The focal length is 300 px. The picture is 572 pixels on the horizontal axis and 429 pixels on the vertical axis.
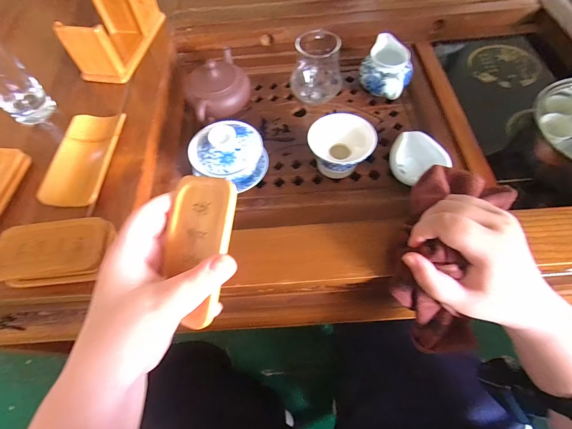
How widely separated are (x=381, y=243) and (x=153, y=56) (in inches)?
19.60

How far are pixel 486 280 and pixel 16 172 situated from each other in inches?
21.52

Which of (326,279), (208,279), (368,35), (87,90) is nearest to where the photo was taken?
(208,279)

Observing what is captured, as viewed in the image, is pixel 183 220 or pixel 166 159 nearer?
pixel 183 220

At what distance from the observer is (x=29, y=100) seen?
17.58 inches

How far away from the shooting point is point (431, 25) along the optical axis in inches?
21.22

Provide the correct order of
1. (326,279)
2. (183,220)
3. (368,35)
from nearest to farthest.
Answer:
(183,220), (326,279), (368,35)

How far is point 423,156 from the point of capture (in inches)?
16.42

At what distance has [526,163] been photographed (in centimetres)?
39.9

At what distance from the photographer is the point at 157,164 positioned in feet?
1.450

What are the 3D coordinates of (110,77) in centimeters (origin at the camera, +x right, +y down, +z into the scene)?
(-28.2, -22.0, 48.1)

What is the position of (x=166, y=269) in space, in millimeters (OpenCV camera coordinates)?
(-94, 43, 235)

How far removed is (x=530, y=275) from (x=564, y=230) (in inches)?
4.17

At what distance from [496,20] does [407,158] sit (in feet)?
1.165

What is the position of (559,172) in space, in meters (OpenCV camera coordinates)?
(0.328, -0.050, 0.359)

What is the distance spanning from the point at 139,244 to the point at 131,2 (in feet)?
1.565

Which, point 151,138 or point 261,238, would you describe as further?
point 151,138

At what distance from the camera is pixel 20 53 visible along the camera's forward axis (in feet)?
1.860

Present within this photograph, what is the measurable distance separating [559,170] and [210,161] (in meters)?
0.422

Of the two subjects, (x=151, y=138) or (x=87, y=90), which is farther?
(x=87, y=90)

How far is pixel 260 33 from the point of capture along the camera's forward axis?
0.564 metres

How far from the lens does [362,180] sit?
1.394 ft

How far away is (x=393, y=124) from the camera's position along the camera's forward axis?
1.548 feet
